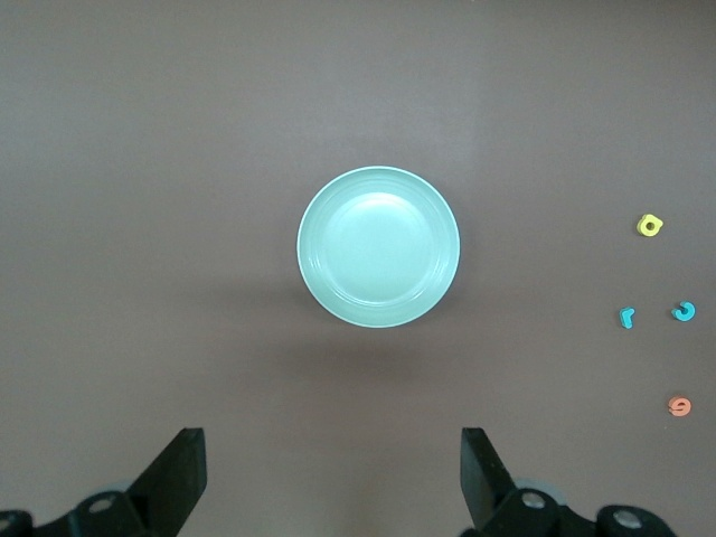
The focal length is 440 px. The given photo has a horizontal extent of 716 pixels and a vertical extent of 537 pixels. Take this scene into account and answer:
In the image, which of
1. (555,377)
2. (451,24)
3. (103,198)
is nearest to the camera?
(451,24)

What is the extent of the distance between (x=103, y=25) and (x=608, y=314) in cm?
72.1

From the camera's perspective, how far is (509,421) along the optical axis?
589mm

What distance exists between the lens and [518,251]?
552 millimetres

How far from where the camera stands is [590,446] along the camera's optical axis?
1.954ft

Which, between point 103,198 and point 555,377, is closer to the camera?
point 103,198

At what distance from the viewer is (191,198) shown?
54.2 centimetres

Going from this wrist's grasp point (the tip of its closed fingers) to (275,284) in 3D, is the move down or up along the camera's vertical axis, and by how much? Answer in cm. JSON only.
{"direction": "up", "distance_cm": 4.8}

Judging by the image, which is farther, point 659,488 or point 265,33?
point 659,488

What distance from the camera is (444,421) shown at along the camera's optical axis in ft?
1.934

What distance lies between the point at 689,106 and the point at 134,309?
0.740m

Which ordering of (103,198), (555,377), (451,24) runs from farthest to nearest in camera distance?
(555,377) → (103,198) → (451,24)

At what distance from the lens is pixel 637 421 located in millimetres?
590

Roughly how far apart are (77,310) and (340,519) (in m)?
0.461

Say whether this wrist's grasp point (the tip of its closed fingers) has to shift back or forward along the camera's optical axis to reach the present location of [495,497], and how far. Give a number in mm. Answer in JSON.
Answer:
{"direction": "back", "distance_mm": 51}

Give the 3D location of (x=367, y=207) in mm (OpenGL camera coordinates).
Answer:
(7, 82, -538)

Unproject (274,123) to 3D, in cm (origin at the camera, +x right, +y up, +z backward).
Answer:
(-10.6, 18.3, -52.7)

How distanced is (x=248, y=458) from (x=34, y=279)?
14.55 inches

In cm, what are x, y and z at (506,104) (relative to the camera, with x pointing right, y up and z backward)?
(17.5, 20.5, -52.3)

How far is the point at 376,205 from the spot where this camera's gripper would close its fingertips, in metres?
0.402

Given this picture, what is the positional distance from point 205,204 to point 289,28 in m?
0.233

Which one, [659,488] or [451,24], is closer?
[451,24]

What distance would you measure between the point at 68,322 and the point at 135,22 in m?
0.386

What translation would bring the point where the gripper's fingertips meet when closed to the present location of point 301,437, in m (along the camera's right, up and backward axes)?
(-0.072, -0.164, -0.430)

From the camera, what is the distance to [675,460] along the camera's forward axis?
59.9 cm

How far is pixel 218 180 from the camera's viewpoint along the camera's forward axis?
538 mm

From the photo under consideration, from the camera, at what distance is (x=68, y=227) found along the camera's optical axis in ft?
1.798
